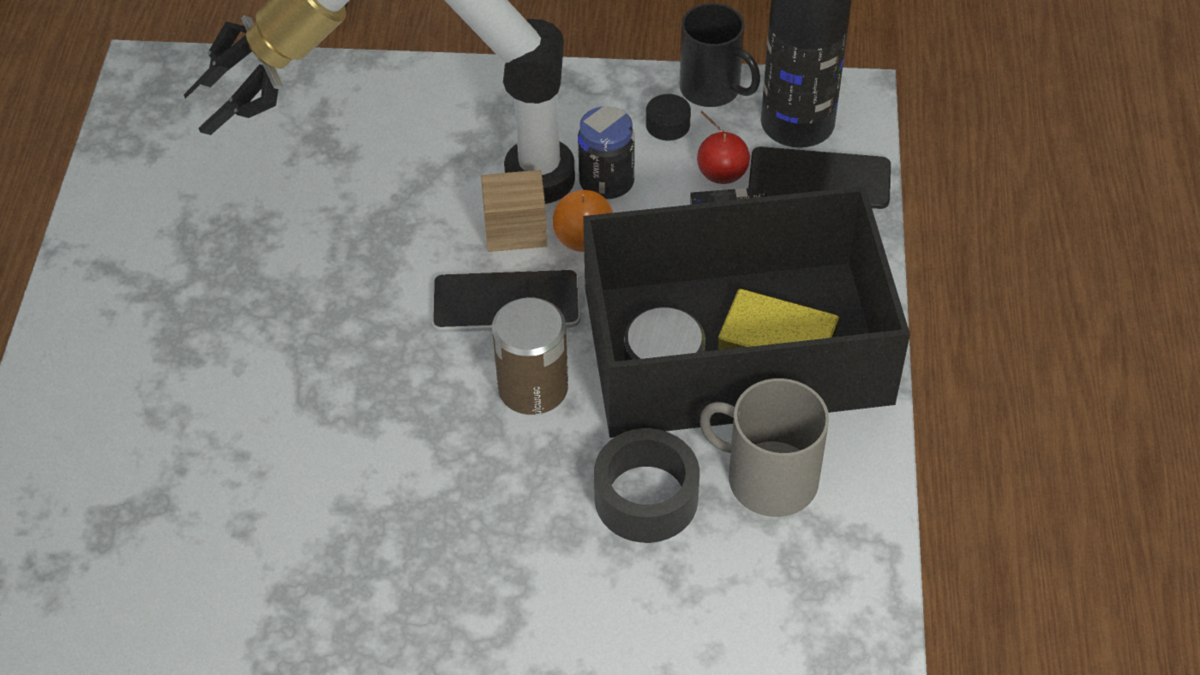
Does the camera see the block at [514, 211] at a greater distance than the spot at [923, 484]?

no

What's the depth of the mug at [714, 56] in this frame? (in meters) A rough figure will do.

~2.0 metres

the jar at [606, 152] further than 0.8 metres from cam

yes

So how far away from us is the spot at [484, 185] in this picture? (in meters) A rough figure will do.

~1.9 metres

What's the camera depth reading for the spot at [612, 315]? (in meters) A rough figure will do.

~1.9 metres

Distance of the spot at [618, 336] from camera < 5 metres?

yes

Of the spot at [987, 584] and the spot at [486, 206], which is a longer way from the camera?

the spot at [987, 584]

